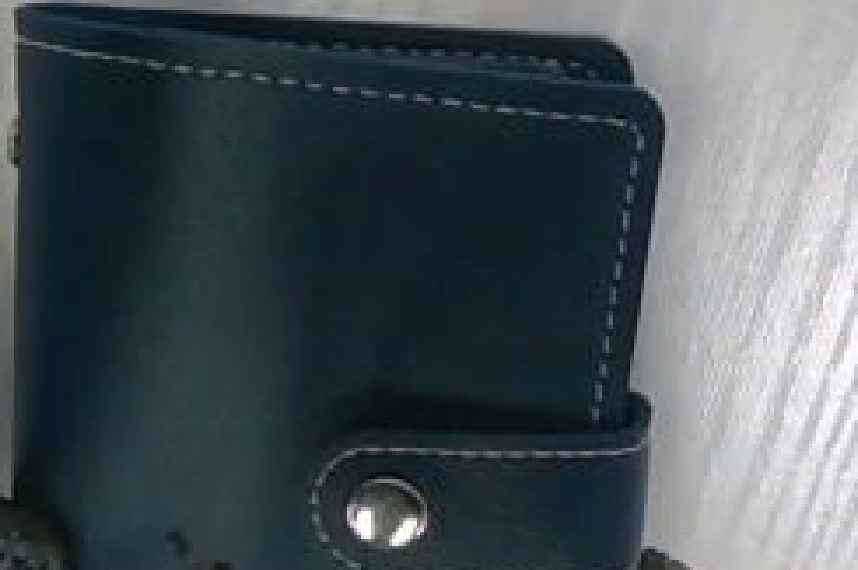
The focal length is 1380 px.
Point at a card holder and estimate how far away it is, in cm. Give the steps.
Position in the image: (327, 285)
Edge pixels: (20, 438), (647, 461)
Size in the image = sqrt((647 - 20)**2 + (461 - 438)**2) = 627 px
True size ~ 7.9 cm
Distance from the camera = focal length * true size / size in the image = 1380 * 7.9 / 627 = 17.4 cm
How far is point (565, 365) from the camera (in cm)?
16.2
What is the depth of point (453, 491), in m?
0.165
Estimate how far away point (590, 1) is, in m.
0.166
